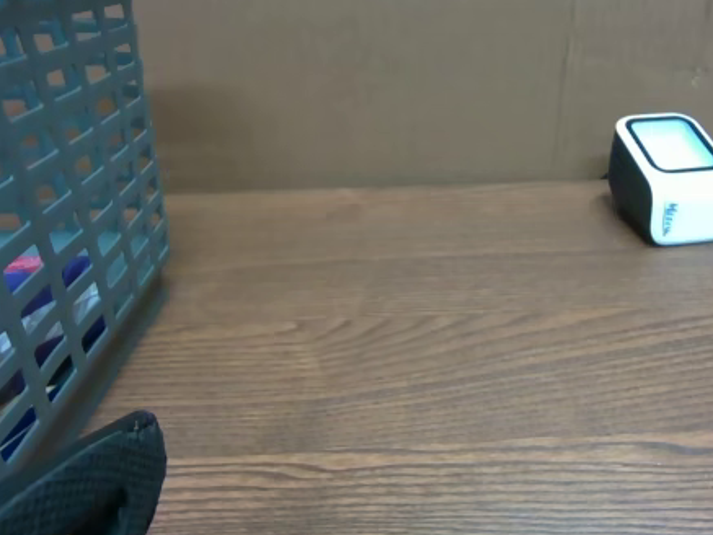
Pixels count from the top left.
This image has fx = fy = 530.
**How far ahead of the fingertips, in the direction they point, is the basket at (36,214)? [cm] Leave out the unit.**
16

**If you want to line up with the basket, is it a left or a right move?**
left

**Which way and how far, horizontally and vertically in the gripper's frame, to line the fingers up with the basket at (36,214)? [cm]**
19 left, 2 down

